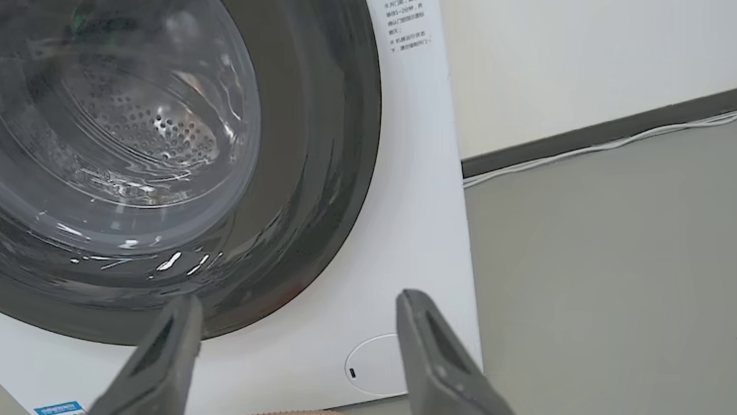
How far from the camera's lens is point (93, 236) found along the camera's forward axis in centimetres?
48.5

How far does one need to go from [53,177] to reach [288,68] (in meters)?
0.286

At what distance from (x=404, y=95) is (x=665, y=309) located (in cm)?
50.1

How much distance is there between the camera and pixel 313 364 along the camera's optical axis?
582 mm

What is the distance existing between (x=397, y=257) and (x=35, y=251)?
390 mm

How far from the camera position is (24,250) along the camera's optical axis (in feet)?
1.547

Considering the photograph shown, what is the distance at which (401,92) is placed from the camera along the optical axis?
0.441m

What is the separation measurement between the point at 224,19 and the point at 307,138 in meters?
0.117

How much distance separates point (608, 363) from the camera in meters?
0.642

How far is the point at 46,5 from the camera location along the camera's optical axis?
1.336 feet

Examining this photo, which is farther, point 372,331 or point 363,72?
point 372,331

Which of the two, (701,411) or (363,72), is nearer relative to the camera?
(363,72)

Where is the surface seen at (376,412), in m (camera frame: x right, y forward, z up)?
(0.012, 0.646, -0.278)

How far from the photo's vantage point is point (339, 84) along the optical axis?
398 millimetres

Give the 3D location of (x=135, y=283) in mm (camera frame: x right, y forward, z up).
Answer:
(-243, 476, -78)

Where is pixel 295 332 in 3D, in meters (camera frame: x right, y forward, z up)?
(-0.085, 0.554, -0.145)

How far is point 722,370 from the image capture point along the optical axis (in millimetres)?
599

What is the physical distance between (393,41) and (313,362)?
0.371m

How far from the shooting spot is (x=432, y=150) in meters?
0.469

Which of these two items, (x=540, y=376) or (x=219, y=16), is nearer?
(x=219, y=16)

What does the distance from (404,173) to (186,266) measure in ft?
0.770
